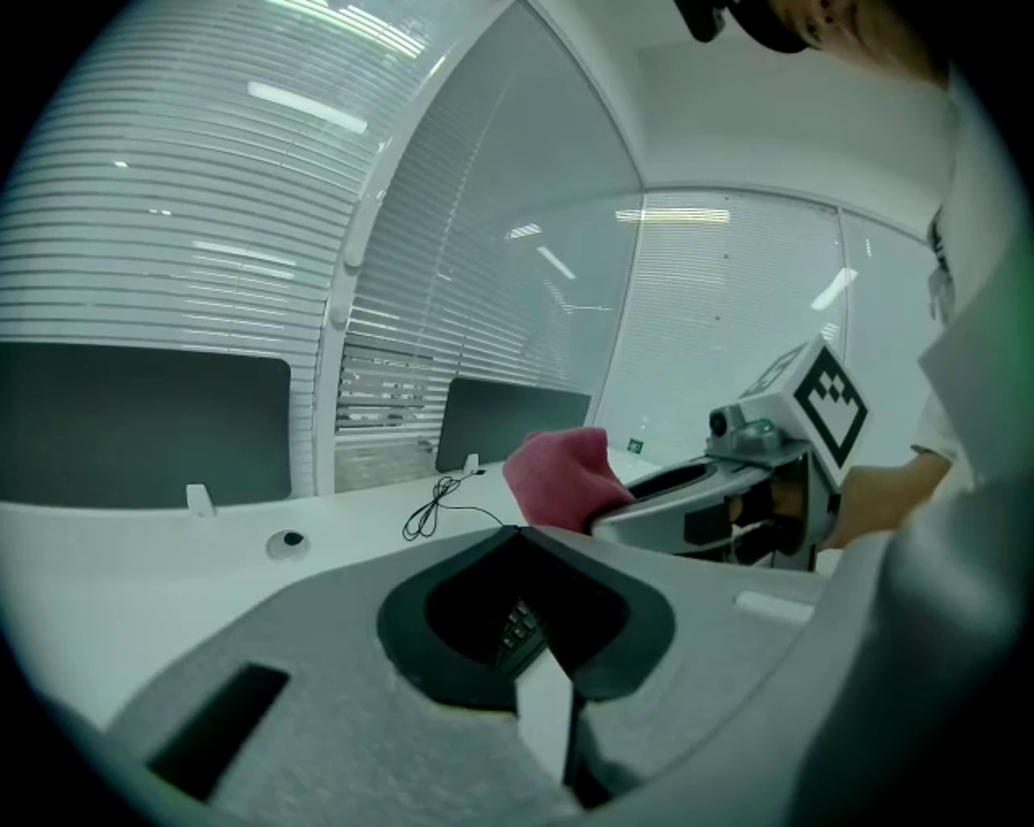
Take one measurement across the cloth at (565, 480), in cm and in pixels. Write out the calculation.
Real span ≈ 6.5 cm
Endpoints: (517, 501), (608, 462)
Span in pixels = √((608 − 517)² + (501 − 462)²) = 99 px
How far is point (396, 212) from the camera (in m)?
0.359
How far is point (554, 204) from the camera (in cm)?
65.2
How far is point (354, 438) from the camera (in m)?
0.425
